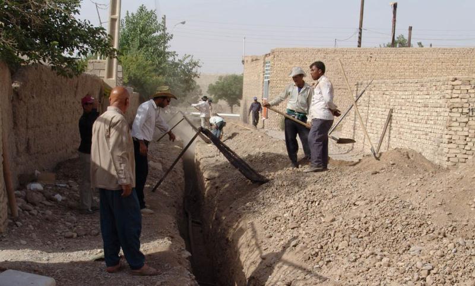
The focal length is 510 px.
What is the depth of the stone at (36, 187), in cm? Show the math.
Endpoints: (26, 185), (43, 187)
Actual size ≈ 21.5 cm
Size in pixels = √((43 - 26)² + (187 - 185)²) = 17 px
Depth = focal length · actual size / size in pixels = 510 · 21.5 / 17 = 645.0 cm
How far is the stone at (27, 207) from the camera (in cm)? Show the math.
Endpoints: (20, 205), (33, 209)
Actual size ≈ 16.6 cm
Size in pixels = √((33 - 20)² + (209 - 205)²) = 14 px
Depth = focal length · actual size / size in pixels = 510 · 16.6 / 14 = 604.7 cm
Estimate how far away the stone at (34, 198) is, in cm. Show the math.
Endpoints: (25, 197), (44, 197)
Actual size ≈ 23.5 cm
Size in pixels = 44 - 25 = 19 px
Depth = focal length · actual size / size in pixels = 510 · 23.5 / 19 = 630.8 cm
